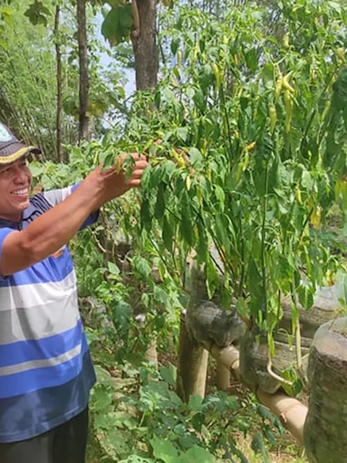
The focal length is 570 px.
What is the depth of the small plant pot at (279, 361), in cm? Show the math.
Edge pixels: (241, 338), (290, 366)
Real span ~ 20.3 cm
Span in the image = sqrt((290 - 241)**2 + (366 - 338)**2) = 56 px
Distance from the camera = focal length * real span / span in the image = 570 * 20.3 / 56 = 206.6 cm
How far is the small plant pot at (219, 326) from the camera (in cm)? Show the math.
Edge pixels: (187, 323), (245, 324)
Real span ~ 26.2 cm
Span in the image = sqrt((245 - 187)**2 + (324 - 323)**2) = 58 px
Distance from the camera = focal length * real span / span in the image = 570 * 26.2 / 58 = 257.5 cm
